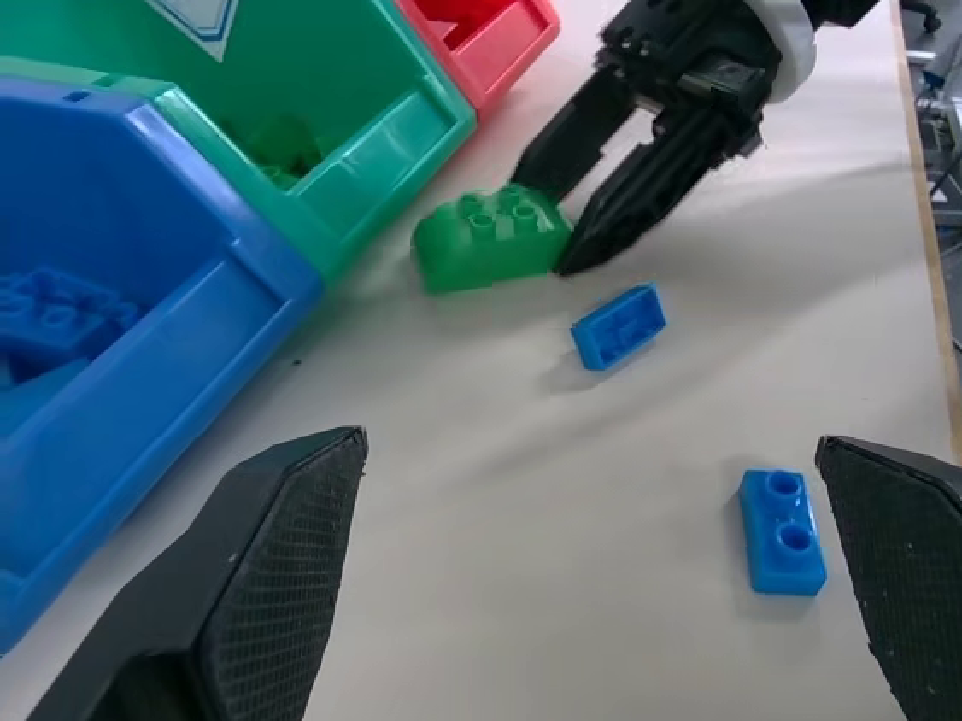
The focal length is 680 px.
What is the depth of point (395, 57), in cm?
26.4
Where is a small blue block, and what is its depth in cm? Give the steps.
Location: (780, 528)
Edge pixels: (774, 470), (791, 594)
Apparent size = sqrt((791 - 774)**2 + (594 - 470)**2) = 125 px
True size ~ 3.2 cm
Depth = focal length * true size / apparent size = 680 * 3.2 / 125 = 17.4 cm
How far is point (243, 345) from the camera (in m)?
0.179
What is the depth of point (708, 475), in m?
0.185
